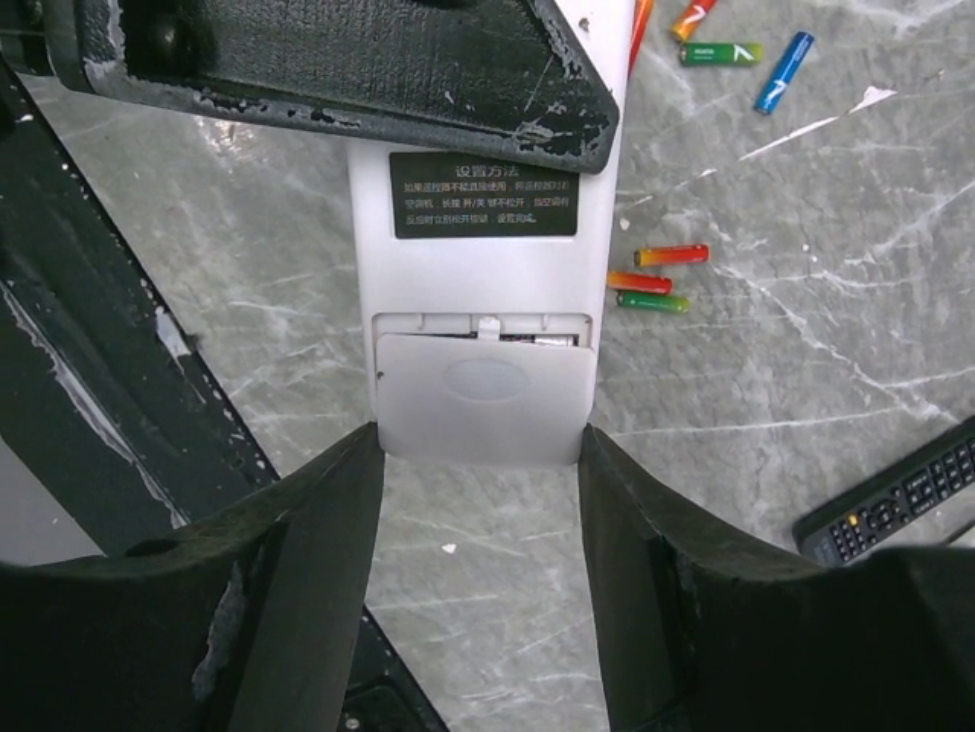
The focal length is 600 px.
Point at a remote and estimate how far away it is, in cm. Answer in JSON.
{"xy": [875, 510], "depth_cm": 43.5}
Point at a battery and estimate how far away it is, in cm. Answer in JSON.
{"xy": [789, 61], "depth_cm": 32.3}
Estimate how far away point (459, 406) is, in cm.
14.0
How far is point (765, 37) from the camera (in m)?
0.324
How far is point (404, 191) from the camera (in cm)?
11.9
